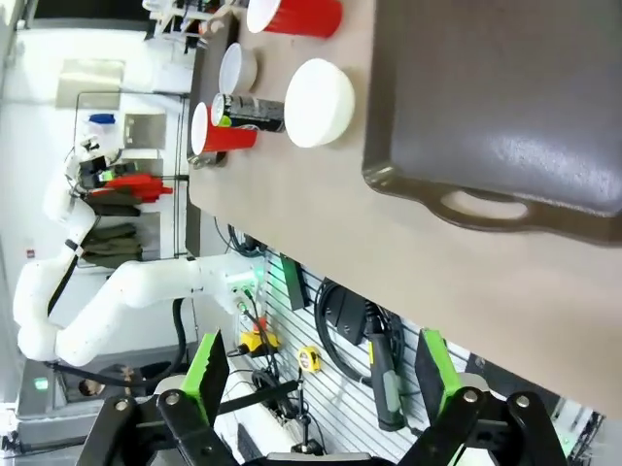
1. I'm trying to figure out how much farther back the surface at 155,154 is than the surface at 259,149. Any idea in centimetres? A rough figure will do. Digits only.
281
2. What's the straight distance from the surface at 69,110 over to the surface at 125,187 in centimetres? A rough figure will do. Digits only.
108
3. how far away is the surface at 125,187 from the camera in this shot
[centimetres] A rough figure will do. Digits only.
342
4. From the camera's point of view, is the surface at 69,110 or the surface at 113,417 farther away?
surface at 69,110
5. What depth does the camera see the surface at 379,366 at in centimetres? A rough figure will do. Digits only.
55
